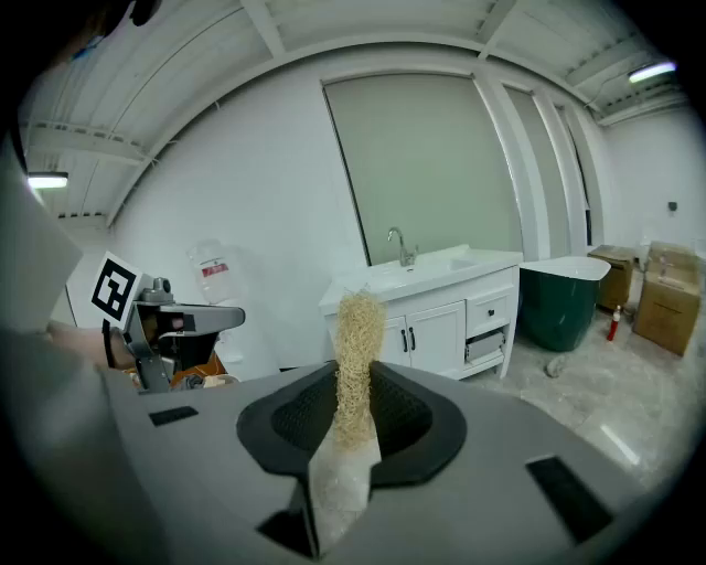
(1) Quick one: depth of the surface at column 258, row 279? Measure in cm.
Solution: 121.2
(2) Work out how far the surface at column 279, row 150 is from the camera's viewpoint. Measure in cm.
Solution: 98.3
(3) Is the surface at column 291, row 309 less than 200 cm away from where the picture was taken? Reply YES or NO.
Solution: YES
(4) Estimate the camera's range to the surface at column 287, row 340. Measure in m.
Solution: 1.317
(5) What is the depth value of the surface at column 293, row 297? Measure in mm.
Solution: 1227
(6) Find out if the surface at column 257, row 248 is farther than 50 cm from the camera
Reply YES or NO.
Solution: YES
